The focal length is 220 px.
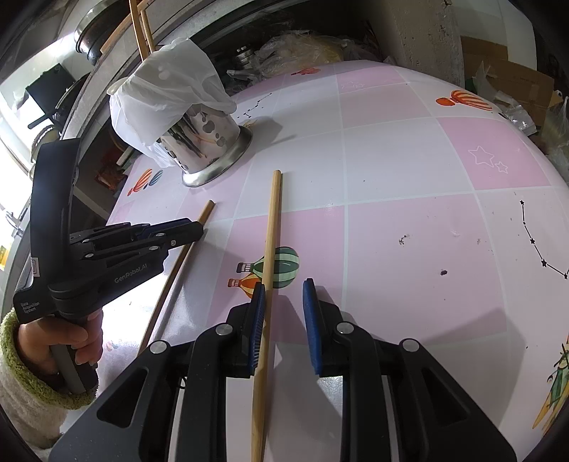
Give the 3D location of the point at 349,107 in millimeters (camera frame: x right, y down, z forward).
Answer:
(79, -149, 215)

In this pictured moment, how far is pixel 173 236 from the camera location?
168mm

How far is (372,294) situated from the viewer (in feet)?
0.365

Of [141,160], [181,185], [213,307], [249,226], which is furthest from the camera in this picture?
[141,160]

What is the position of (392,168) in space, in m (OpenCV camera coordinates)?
(0.085, -0.051, 0.148)

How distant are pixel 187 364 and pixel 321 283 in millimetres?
89

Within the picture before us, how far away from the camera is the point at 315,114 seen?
9.18 inches

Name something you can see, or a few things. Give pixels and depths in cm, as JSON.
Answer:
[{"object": "pink checked tablecloth", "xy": [409, 171], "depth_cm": 14.0}]

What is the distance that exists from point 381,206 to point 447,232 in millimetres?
49

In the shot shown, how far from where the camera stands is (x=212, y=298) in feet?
0.516

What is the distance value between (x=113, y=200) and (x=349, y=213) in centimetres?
121.3

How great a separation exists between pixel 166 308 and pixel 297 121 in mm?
250

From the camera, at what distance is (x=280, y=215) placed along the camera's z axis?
0.561 feet

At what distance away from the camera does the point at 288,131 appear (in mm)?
235

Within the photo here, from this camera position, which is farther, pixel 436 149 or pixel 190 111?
pixel 190 111

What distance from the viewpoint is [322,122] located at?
0.218 metres

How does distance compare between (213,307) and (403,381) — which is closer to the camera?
(403,381)

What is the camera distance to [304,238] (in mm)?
150
